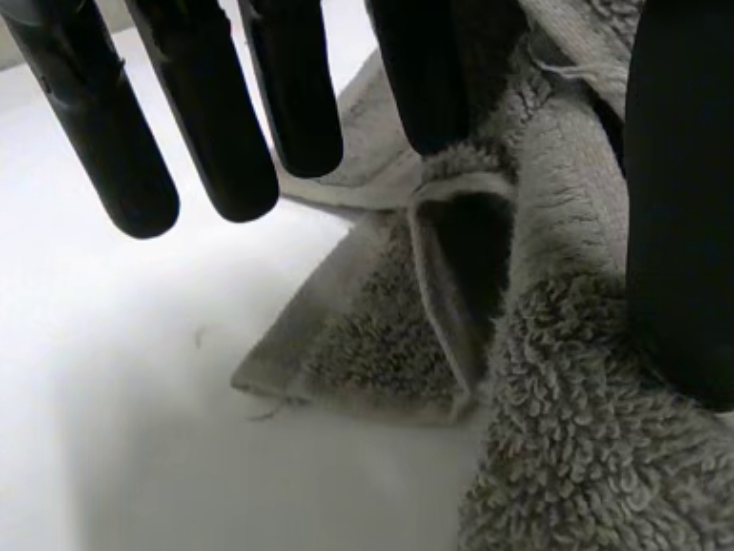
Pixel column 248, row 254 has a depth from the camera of 37.0 centimetres.
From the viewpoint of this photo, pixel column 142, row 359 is 32.7 centimetres away.
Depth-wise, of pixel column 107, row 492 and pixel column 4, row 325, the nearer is pixel column 107, row 492.
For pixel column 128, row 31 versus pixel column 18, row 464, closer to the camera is pixel column 18, row 464.
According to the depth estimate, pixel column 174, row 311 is 34.8 centimetres from the camera.
